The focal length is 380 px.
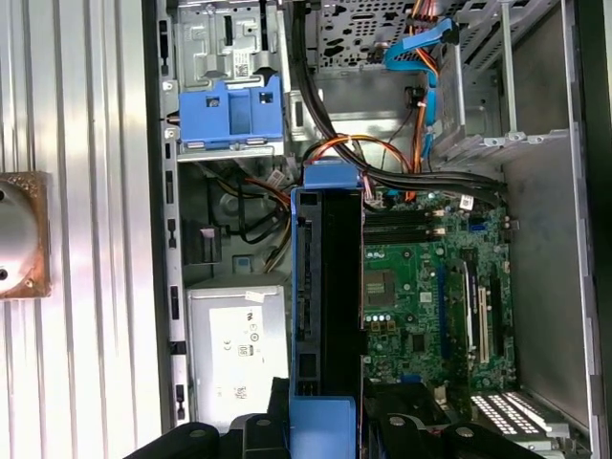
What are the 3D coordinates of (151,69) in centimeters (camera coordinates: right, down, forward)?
(-12.3, -13.1, 29.9)

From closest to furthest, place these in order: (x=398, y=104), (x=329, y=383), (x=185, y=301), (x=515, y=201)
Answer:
(x=329, y=383)
(x=185, y=301)
(x=515, y=201)
(x=398, y=104)

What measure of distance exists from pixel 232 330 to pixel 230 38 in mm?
238

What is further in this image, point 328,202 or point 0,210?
point 0,210

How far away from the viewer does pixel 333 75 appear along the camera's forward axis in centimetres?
46.8

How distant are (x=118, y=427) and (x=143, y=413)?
3.8 cm

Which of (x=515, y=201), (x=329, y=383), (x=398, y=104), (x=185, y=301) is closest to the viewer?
(x=329, y=383)

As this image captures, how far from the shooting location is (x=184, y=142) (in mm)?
304

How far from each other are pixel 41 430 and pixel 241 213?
1.277ft

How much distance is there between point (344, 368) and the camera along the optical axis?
130 millimetres

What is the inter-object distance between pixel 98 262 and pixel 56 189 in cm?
10.7

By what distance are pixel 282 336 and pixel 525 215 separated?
11.59 inches

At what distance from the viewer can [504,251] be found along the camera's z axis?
1.439 ft

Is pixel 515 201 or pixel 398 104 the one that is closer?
pixel 515 201

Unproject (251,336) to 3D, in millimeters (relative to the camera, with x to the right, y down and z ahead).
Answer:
(-44, 83, 306)

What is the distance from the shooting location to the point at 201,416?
0.306m

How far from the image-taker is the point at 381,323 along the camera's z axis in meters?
0.441

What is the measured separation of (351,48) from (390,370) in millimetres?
368

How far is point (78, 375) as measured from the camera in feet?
1.548

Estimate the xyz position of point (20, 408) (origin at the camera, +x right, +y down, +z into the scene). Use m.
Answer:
(-0.362, 0.222, 0.474)

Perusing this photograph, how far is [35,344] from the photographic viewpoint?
47.3 cm

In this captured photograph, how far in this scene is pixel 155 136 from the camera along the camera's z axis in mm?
299

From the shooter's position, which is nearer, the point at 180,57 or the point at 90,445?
the point at 180,57
